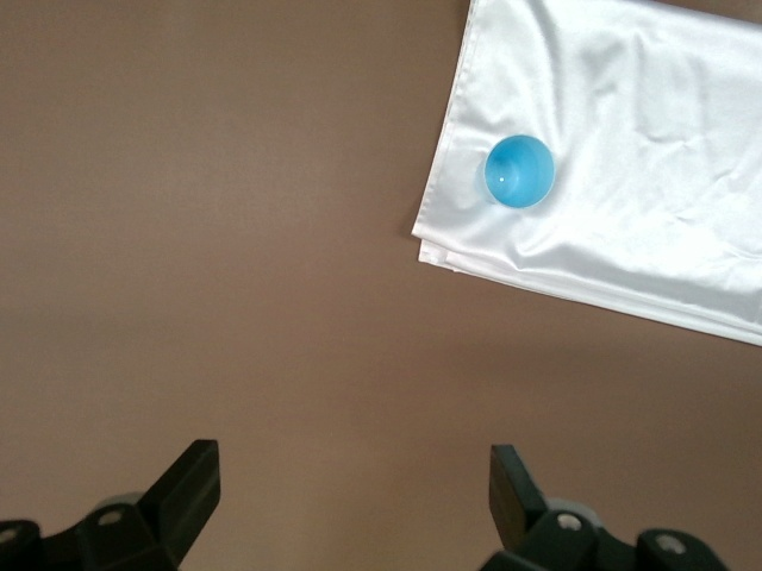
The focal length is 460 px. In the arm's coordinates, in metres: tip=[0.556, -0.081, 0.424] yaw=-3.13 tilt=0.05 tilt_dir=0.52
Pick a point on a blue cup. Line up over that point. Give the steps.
Blue cup: pixel (518, 173)
Going straight down, the gripper lands at: (391, 302)
Error right in the image: about 0.142 m
Error up in the image: about 0.148 m
Image right, in the arm's axes = (cos(yaw), sin(yaw)) = (cos(-3.13), sin(-3.13)) = (-1.000, -0.012)
Image up, in the arm's axes = (-sin(yaw), cos(yaw)) = (0.012, -1.000)
Move = error right * image right + error up * image up = 0.142 * (-1.000, -0.012) + 0.148 * (0.012, -1.000) = (-0.140, -0.150) m
New position = tip + move = (0.556, -0.081) + (-0.140, -0.150) = (0.416, -0.231) m
Distance to move = sqrt((-0.140)^2 + (-0.150)^2) = 0.205 m
Lined up before moving (within 0.02 m)? 0.205 >= 0.02, so no
